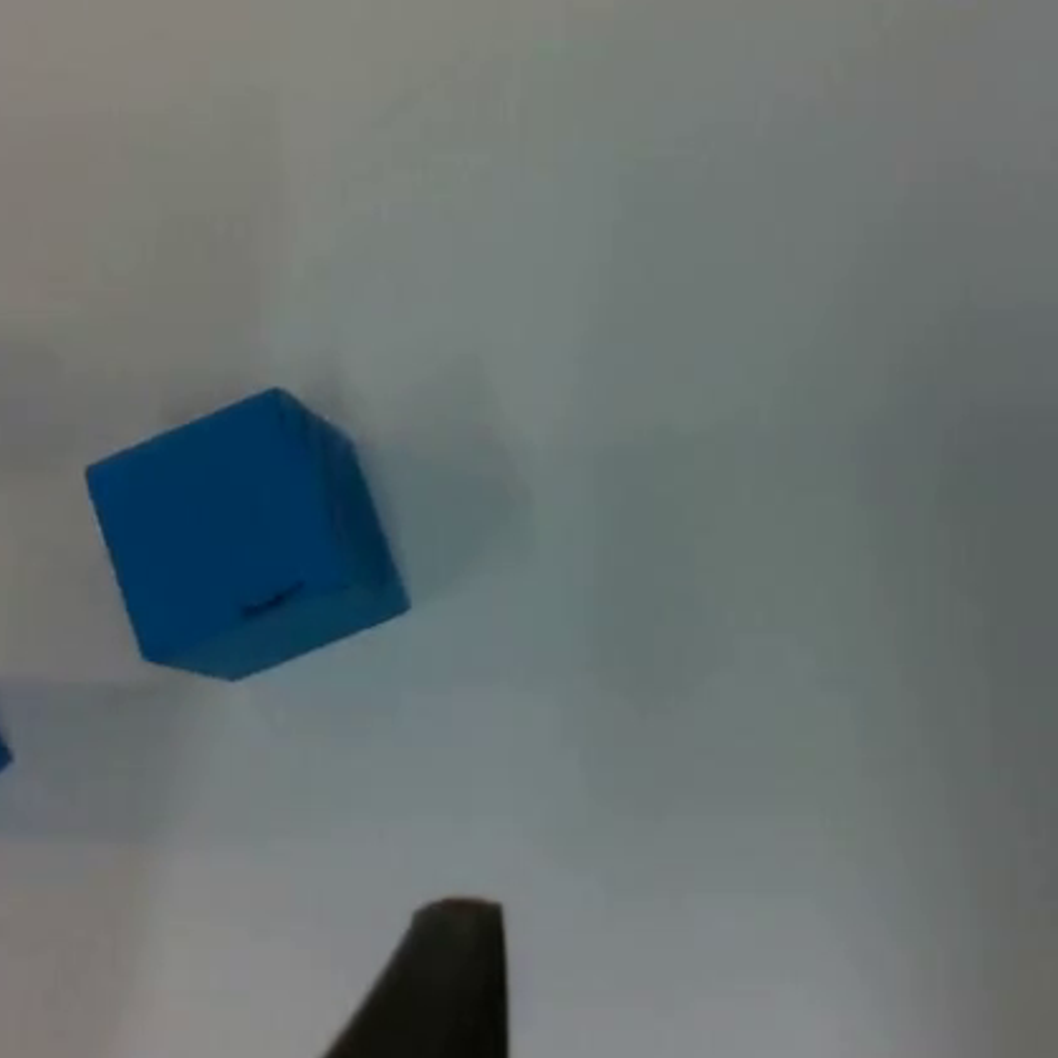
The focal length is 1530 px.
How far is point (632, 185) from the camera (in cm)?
39.1
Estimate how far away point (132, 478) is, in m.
0.34
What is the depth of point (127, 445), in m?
0.40
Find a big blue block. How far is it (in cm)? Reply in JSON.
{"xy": [246, 539], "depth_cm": 33.8}
